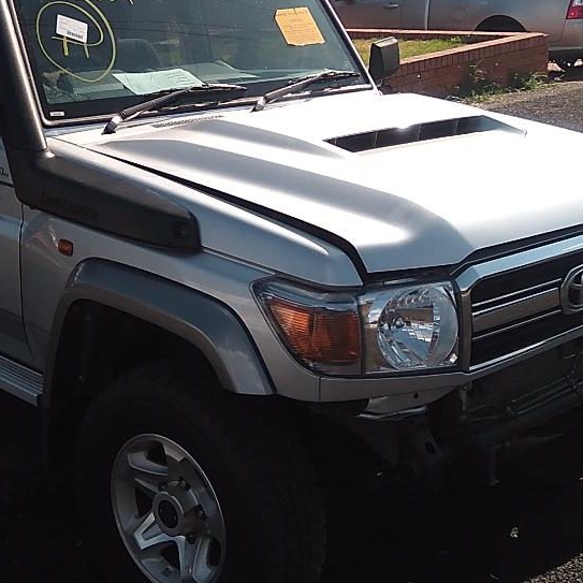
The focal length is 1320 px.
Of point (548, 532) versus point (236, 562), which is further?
point (548, 532)

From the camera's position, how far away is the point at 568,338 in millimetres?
3877

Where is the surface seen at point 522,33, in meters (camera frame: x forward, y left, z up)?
(15.72, -2.70, 3.03)

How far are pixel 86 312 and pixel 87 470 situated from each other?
470 millimetres

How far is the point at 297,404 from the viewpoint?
3779 mm

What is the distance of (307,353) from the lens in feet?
11.2

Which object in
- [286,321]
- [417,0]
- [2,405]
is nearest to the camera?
[286,321]

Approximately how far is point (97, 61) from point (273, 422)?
4.97 feet

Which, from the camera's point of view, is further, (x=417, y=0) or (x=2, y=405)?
(x=417, y=0)

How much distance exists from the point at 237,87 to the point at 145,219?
109 centimetres

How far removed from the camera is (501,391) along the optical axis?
391cm

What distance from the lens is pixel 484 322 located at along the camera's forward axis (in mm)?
3581

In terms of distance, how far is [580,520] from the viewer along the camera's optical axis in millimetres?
4649

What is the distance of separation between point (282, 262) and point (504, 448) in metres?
0.87

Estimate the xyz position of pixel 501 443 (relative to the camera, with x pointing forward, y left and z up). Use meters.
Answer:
(3.76, -0.58, -0.42)

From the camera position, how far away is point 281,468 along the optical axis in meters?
3.54

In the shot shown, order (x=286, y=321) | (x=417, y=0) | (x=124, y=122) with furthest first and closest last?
(x=417, y=0), (x=124, y=122), (x=286, y=321)

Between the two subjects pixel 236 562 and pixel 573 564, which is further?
pixel 573 564

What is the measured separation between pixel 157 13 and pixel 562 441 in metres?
2.03

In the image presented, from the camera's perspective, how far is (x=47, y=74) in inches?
168

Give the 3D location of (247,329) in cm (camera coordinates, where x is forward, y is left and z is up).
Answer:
(348, 12, -10)

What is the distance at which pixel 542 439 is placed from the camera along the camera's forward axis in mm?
3943

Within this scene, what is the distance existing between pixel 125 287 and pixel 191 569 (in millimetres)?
831
